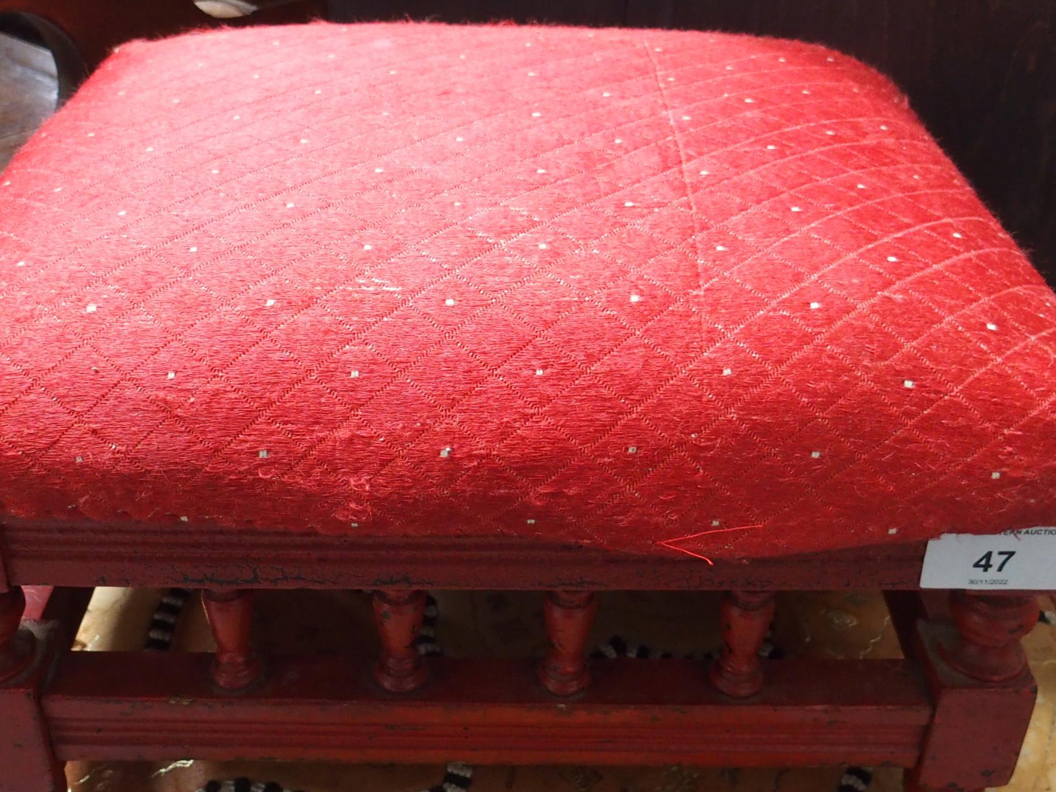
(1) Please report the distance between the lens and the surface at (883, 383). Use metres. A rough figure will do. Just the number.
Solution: 0.52
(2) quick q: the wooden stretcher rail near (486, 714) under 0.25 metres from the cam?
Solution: No.
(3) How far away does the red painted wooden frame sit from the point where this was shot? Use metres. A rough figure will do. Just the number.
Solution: 0.59
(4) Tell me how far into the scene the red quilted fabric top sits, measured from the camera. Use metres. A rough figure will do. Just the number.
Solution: 0.53
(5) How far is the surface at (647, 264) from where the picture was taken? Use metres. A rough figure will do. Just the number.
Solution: 0.54
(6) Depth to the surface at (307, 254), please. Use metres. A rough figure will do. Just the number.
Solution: 0.54
